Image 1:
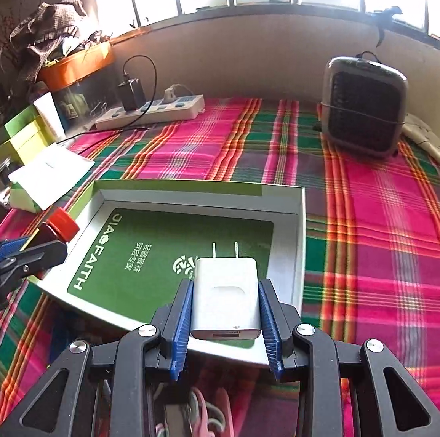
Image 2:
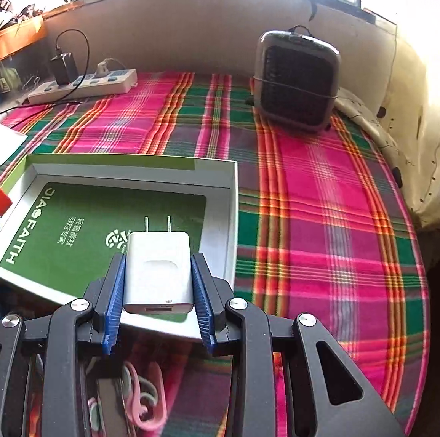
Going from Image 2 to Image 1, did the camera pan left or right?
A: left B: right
A

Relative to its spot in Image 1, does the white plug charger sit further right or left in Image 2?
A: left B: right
A

